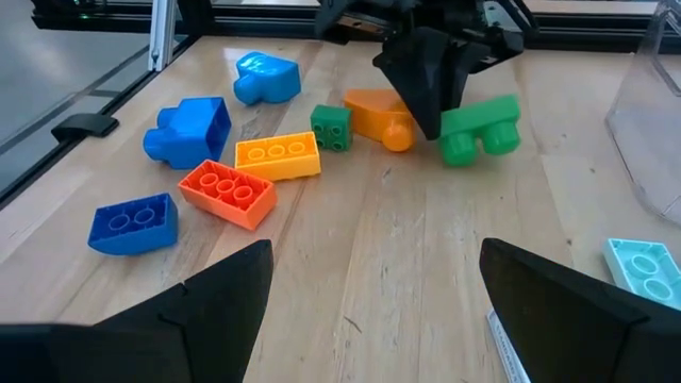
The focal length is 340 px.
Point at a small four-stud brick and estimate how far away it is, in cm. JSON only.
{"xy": [331, 126], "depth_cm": 28.5}
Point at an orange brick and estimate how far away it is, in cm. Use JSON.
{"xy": [380, 115], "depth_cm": 28.9}
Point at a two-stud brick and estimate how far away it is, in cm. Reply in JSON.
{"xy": [481, 127], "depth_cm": 25.9}
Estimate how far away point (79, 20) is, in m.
0.526
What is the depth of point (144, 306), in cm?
6.4
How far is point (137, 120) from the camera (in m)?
0.348
